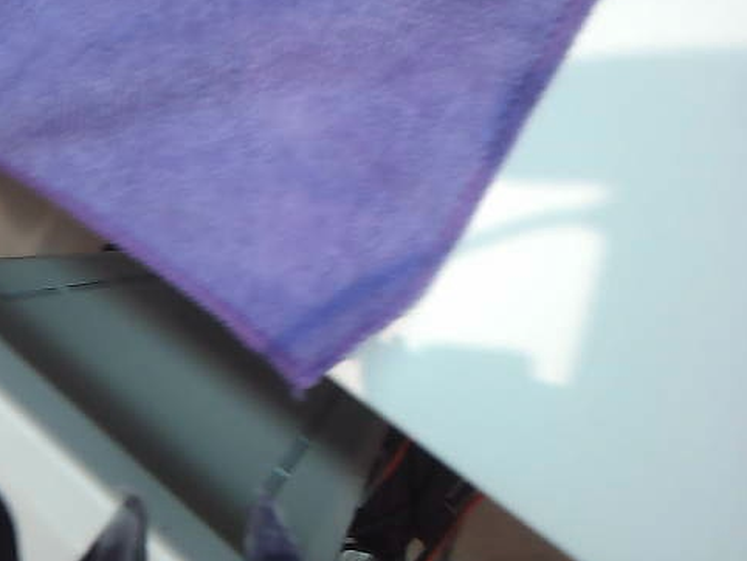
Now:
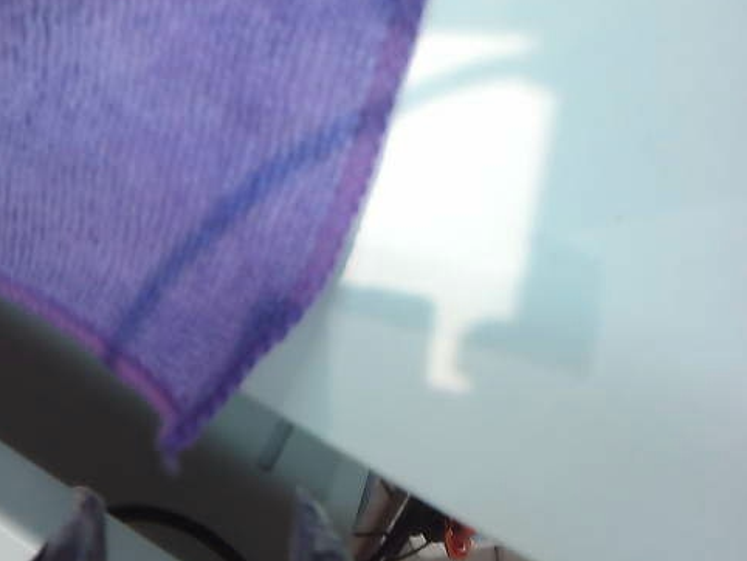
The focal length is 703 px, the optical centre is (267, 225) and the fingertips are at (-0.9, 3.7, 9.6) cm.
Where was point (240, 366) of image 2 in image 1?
[349, 341]
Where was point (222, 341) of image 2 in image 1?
[335, 325]
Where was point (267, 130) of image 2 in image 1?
[398, 185]
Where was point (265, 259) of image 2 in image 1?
[377, 274]
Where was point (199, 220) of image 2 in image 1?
[329, 242]
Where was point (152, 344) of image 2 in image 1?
[277, 322]
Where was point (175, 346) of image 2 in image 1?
[296, 325]
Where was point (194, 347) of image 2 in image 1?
[312, 327]
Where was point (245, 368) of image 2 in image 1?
[353, 343]
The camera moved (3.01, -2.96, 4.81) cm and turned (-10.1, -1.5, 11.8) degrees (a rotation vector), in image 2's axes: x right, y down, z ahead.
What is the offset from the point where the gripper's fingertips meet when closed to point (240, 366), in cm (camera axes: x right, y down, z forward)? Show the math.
Match in image 1: (349, 341)
Lens distortion: small
With the camera's turn undone = (349, 341) rotated by (10.1, 1.5, -11.8) degrees = (376, 196)
Disparity in y = 196 − 366 = -170 px
Pixels from centre = 196 − 225 = -29 px
Depth = (focal length × move down − pixels from centre × move ahead) / disparity = (703 × (-2.96) − (-29) × 4.81) / (-170) = (-2080.88 − (-139.49)) / (-170) = -1941.39 / (-170) = 11.4 cm
Right of the camera = (x − centre x) × depth / focal length = (240 − 267) × 11.4 / 703 = -0.4 cm
Down from the camera = (y − centre y) × depth / focal length = (366 − 225) × 11.4 / 703 = 2.3 cm
Offset = (right, down, depth) − fingertips = (-0.4, 2.3, 11.4) − (-0.9, 3.7, 9.6) = (0.5, -1.4, 1.8) cm
Would the fingertips close on that exact spot? no
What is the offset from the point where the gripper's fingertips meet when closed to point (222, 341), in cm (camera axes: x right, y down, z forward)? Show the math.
Match in image 1: (335, 325)
Lens distortion: small
With the camera's turn undone = (335, 325) rotated by (10.1, 1.5, -11.8) degrees = (359, 184)
Disparity in y = 184 − 341 = -157 px
Pixels from centre = 184 − 225 = -41 px
Depth = (focal length × move down − pixels from centre × move ahead) / disparity = (703 × (-2.96) − (-41) × 4.81) / (-157) = (-2080.88 − (-197.21)) / (-157) = -1883.67 / (-157) = 12.0 cm
Right of the camera = (x − centre x) × depth / focal length = (222 − 267) × 12.0 / 703 = -0.8 cm
Down from the camera = (y − centre y) × depth / focal length = (341 − 225) × 12.0 / 703 = 2.0 cm
Offset = (right, down, depth) − fingertips = (-0.8, 2.0, 12.0) − (-0.9, 3.7, 9.6) = (0.1, -1.7, 2.4) cm
Would the fingertips close on that exact spot? no
